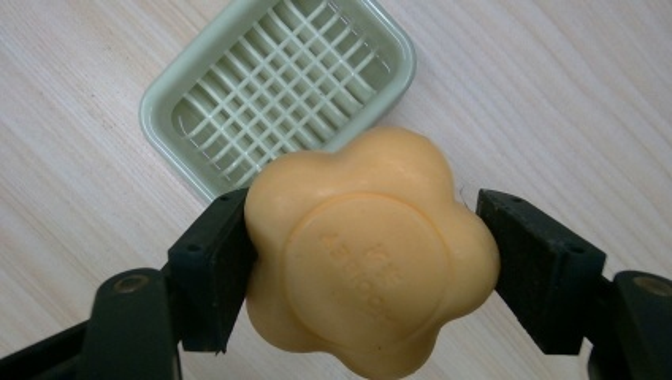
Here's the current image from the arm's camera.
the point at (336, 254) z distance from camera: 7.2 cm
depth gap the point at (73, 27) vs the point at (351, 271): 11.7 cm
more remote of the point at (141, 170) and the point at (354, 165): the point at (141, 170)
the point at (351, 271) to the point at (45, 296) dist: 22.2 cm
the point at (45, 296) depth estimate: 20.2 cm
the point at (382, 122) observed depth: 19.4 cm
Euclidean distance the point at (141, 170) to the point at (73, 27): 8.7 cm
